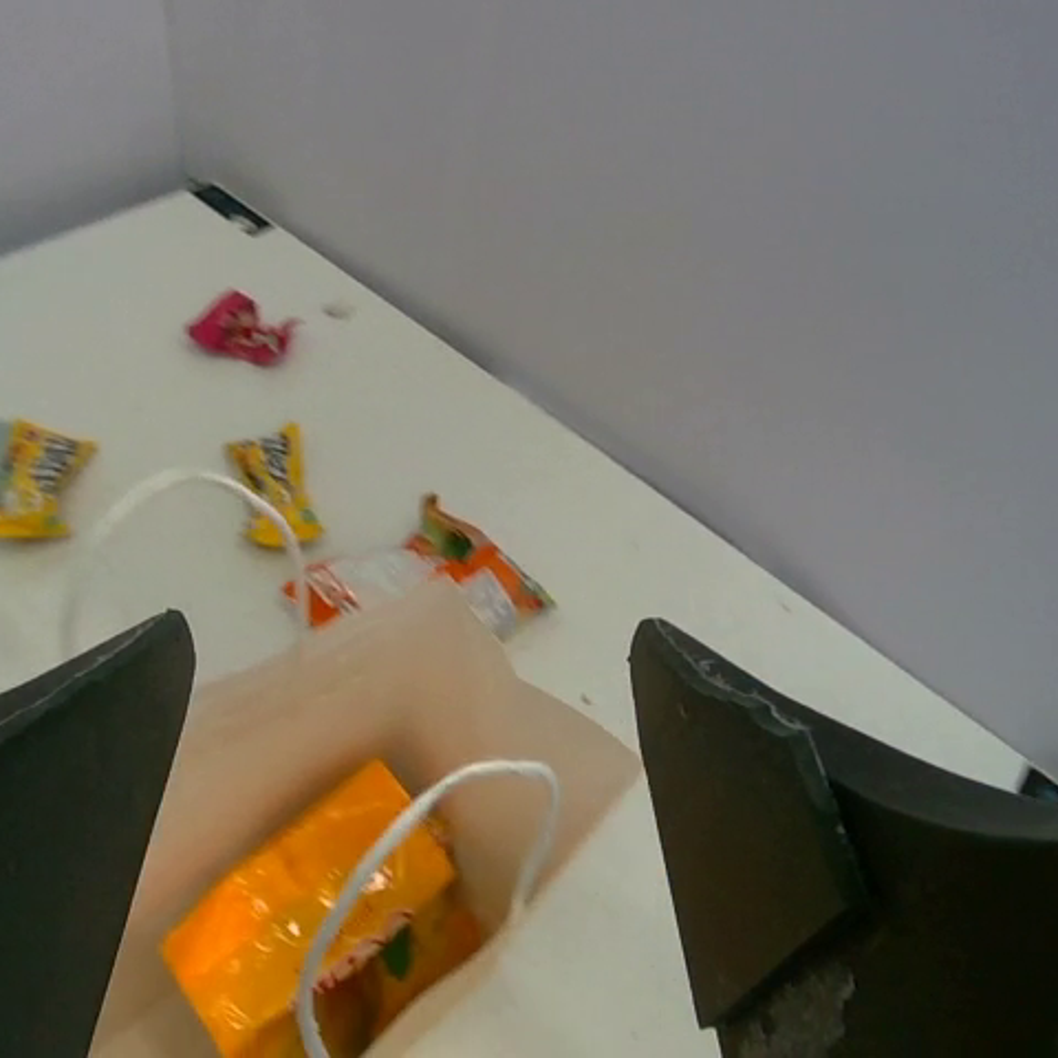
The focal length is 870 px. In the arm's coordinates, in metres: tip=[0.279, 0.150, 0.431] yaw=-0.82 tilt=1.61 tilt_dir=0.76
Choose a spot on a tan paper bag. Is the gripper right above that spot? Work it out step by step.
Tan paper bag: pixel (408, 684)
Spot straight below the gripper: (323, 1029)
Gap right in the picture ≈ 0.021 m
Gap up in the picture ≈ 0.120 m
Picture right, in the arm's axes = (cos(yaw), sin(yaw)) = (cos(-0.82), sin(-0.82)) = (0.682, -0.731)
Picture up, in the arm's axes = (-sin(yaw), cos(yaw)) = (0.731, 0.682)
Move = gap right × picture right + gap up × picture up = 0.021 × (0.682, -0.731) + 0.120 × (0.731, 0.682) = (0.102, 0.066) m
Goal = tip + move = (0.279, 0.150) + (0.102, 0.066) = (0.381, 0.216) m
Length of the move = √(0.102² + 0.066²) = 0.121 m
Lined up (within 0.02 m)? 0.121 ≥ 0.02, so no
